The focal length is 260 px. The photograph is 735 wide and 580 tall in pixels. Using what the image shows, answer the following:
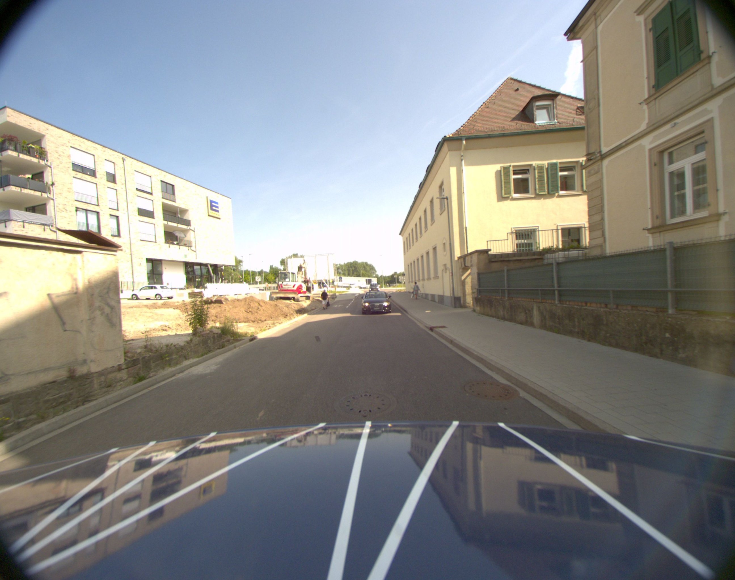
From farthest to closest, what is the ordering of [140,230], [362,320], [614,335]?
[140,230] → [362,320] → [614,335]

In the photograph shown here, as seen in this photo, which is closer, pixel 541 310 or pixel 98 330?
pixel 98 330

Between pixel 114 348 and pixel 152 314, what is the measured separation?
7.67 meters

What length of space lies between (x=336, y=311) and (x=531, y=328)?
1376cm

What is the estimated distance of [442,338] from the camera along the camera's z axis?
773 cm

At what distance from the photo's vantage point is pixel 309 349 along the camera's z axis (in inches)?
309

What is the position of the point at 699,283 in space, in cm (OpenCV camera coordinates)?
(472, -13, 368)

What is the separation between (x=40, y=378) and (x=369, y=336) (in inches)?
287

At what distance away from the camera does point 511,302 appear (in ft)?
29.1

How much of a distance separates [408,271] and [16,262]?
106 feet

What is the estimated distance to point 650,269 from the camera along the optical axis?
435cm

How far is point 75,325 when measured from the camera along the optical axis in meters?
4.09

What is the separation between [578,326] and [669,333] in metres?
1.84

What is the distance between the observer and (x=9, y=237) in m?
22.6

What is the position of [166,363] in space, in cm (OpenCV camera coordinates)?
(-448, 156, 571)

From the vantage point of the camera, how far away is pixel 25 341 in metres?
3.51

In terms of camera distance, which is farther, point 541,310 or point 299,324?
point 299,324

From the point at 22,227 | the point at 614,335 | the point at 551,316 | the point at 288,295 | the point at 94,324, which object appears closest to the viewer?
the point at 94,324

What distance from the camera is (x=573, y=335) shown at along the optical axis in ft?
19.3

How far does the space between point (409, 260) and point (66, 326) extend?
30226 mm

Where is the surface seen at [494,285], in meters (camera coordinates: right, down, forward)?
(4.92, -0.31, 10.15)

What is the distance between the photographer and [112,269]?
4632 mm

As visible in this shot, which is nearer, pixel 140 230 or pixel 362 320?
pixel 362 320
